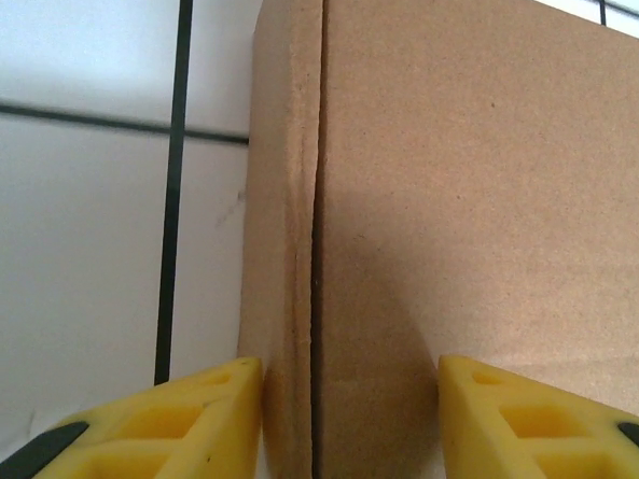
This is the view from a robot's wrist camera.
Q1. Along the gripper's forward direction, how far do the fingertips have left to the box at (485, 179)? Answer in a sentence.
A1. The approach depth from the fingertips to the box at (485, 179) is about 33 mm.

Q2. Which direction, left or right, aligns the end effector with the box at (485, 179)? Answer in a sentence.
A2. Horizontally, the box at (485, 179) is offset from the gripper to the right.

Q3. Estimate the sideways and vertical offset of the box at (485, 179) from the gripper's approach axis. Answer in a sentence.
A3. The sideways and vertical offset from the gripper's axis to the box at (485, 179) is 34 mm to the right and 34 mm up.

